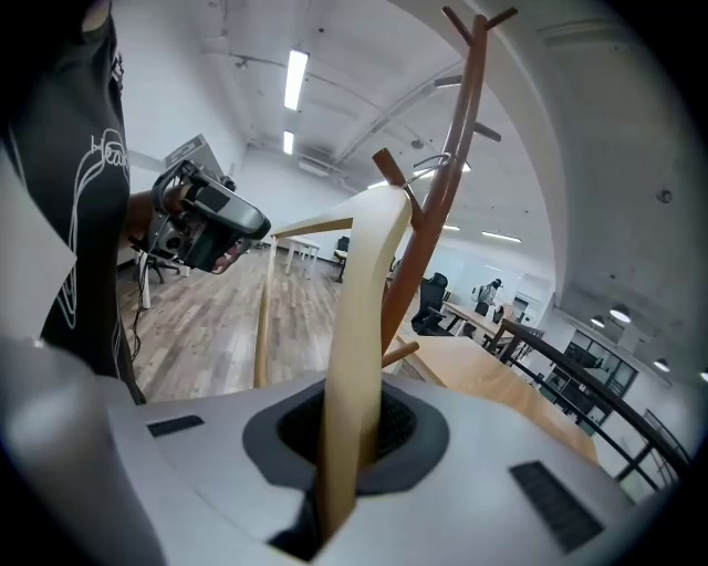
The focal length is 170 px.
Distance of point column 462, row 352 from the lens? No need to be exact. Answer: ~84 cm
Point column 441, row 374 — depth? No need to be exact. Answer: ~58 cm
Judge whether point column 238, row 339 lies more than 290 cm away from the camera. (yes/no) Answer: No
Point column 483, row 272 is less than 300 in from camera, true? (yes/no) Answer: Yes
